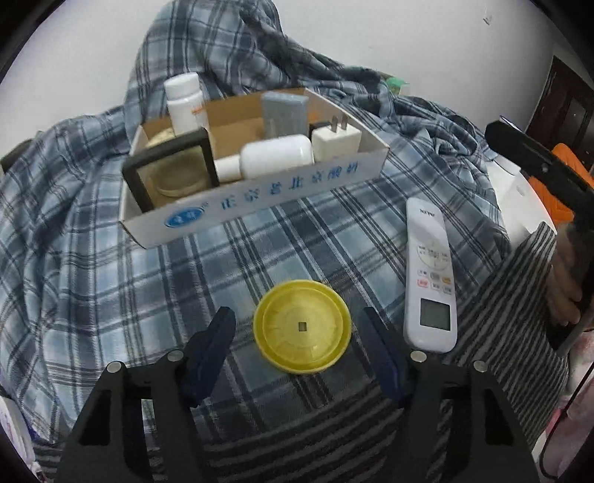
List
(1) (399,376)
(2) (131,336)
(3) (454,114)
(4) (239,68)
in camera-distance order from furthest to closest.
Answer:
(3) (454,114)
(4) (239,68)
(2) (131,336)
(1) (399,376)

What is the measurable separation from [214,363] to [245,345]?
0.054 metres

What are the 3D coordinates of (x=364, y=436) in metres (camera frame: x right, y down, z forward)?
(0.040, 0.108, 0.097)

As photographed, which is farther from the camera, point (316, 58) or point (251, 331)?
point (316, 58)

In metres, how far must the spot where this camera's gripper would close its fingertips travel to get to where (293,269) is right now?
0.038

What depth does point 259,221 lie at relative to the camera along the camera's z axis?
18.5 centimetres

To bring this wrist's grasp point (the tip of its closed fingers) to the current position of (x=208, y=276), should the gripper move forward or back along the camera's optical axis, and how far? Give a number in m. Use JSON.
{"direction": "forward", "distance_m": 0.024}

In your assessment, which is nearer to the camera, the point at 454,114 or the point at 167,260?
the point at 167,260

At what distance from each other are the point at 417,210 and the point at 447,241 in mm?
41

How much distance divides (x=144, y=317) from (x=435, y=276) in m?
0.211

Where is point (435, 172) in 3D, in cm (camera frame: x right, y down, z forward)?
(16.8, -9.4, 22.8)

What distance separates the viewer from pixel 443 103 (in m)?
0.675

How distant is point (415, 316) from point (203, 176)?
0.204 meters

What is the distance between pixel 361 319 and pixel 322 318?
0.033 metres

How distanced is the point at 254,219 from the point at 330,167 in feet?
0.252

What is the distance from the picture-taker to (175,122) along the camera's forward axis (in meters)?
0.154

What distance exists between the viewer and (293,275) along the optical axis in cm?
16.0

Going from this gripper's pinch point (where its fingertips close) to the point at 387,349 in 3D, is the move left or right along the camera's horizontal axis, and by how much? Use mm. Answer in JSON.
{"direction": "right", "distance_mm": 35}

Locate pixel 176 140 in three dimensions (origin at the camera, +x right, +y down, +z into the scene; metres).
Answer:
(-0.085, -0.077, 0.131)

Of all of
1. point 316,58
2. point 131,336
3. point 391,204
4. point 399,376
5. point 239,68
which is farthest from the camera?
point 316,58

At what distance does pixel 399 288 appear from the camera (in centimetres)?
15.7

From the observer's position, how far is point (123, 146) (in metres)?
0.211

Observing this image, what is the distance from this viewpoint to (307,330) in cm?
13.2

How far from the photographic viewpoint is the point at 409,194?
21.8 cm

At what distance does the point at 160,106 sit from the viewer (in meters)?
0.215

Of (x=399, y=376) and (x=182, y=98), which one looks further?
(x=182, y=98)

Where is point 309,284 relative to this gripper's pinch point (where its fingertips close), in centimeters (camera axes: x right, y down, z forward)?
(0.8, -1.3, 1.2)
